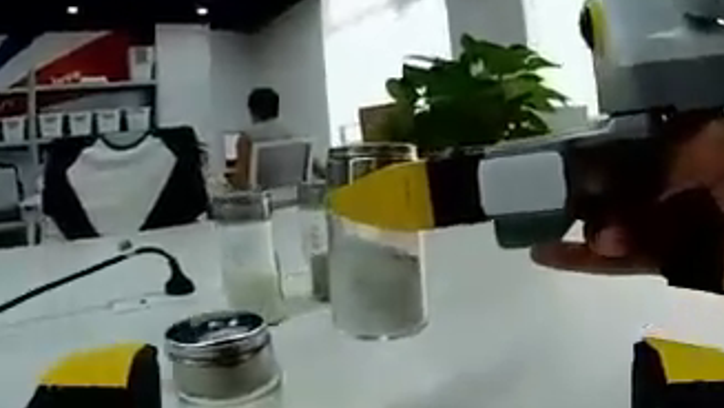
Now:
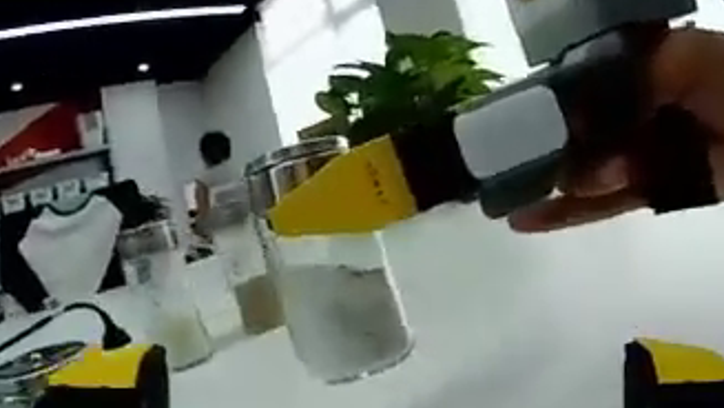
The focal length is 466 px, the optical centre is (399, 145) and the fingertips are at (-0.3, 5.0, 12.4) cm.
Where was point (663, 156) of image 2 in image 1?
[681, 235]
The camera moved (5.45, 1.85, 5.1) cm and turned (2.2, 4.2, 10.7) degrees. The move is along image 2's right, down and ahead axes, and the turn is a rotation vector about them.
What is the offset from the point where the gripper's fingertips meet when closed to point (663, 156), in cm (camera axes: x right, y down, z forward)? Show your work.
In image 1: (681, 235)
Lens distortion: too large to triangulate
Estimated depth ≈ 15.5 cm
Right of the camera ≈ 9.9 cm
Down from the camera ≈ 0.4 cm
From the fingertips = (right, down, depth) − fingertips = (9.9, 0.4, 15.5) − (-0.3, 5.0, 12.4) = (10.2, -4.6, 3.1) cm
Between the fingers? no
